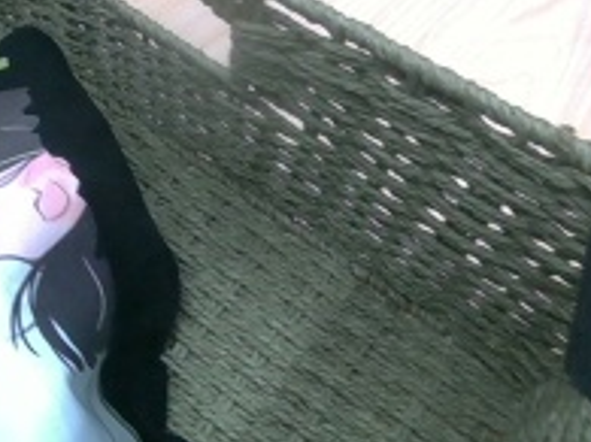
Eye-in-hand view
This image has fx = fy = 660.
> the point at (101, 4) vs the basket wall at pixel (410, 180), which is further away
The point at (101, 4).
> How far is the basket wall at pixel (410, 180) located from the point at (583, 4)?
Approximately 25.7 cm.
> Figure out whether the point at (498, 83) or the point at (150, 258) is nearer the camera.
The point at (150, 258).
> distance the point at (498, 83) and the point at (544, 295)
Approximately 17.3 cm.
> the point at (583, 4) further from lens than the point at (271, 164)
Yep.
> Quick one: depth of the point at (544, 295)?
Approximately 21.3 cm.
